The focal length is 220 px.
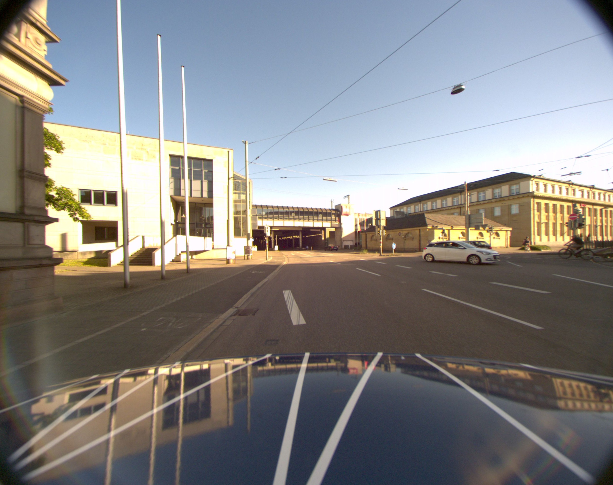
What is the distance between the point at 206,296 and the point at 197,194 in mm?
18140

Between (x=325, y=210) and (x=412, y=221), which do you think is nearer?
(x=412, y=221)

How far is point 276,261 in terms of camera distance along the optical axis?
2036 centimetres

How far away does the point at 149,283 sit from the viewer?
28.9 feet

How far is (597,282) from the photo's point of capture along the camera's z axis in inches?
296

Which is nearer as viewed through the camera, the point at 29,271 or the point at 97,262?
the point at 29,271

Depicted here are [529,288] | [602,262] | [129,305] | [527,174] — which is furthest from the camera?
[527,174]

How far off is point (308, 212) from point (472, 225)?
1293 inches

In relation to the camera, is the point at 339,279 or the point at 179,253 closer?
the point at 339,279

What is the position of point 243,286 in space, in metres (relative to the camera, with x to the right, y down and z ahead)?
(-2.45, 1.59, 8.26)

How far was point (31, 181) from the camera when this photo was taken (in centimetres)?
425

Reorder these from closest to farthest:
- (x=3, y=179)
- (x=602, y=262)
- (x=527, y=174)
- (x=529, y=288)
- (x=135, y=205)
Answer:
(x=3, y=179) < (x=529, y=288) < (x=602, y=262) < (x=135, y=205) < (x=527, y=174)

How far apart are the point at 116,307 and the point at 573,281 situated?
14.6 meters

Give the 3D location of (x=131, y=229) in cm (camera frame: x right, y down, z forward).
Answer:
(-1581, -135, 1932)

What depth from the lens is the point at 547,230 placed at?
42.4 metres

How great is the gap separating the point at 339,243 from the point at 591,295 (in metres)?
49.0

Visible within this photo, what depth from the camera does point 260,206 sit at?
47076 mm

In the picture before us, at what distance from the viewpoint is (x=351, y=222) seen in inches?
2144

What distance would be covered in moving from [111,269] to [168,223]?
7870 millimetres

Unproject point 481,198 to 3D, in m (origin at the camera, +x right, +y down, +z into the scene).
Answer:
(39.03, -10.43, 48.35)

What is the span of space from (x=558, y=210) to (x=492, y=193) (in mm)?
12337

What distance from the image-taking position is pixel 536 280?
8177 mm

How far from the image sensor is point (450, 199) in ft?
179
